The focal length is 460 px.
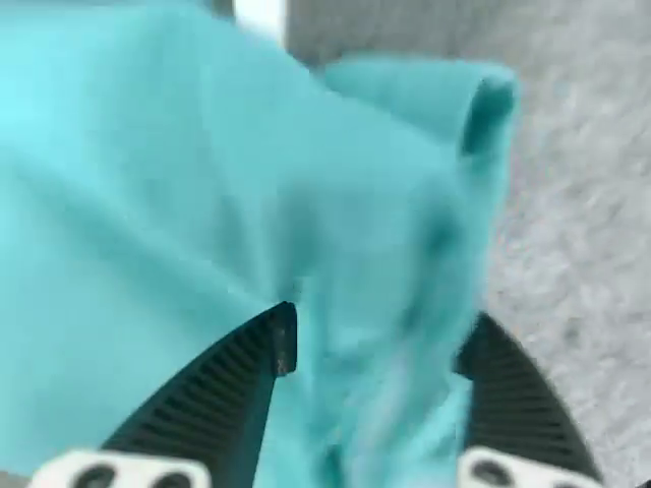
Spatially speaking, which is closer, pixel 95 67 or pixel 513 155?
pixel 95 67

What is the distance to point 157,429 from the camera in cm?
8.3

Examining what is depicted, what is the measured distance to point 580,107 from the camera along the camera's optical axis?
0.135 m

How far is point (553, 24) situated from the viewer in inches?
5.03

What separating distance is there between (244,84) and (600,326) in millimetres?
141

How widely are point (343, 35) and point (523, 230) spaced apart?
0.081m

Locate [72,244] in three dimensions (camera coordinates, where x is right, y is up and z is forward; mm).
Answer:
(-77, 0, 134)

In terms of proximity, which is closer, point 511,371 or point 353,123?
point 511,371

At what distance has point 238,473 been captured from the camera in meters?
0.083

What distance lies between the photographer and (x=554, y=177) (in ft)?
0.466

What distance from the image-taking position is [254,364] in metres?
0.105

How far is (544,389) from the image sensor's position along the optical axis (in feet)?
0.315

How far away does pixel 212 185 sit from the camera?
0.426 feet

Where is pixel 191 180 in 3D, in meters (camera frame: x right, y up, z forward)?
(-0.040, 0.018, 0.130)

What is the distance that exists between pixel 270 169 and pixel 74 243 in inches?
2.44

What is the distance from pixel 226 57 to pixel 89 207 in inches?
2.25

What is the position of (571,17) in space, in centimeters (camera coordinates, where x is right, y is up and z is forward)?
(6.5, 6.3, 12.7)

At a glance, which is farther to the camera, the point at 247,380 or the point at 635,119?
the point at 635,119

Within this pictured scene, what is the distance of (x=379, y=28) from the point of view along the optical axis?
0.127 meters

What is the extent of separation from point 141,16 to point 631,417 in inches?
8.28

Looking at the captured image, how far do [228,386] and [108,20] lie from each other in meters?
0.095
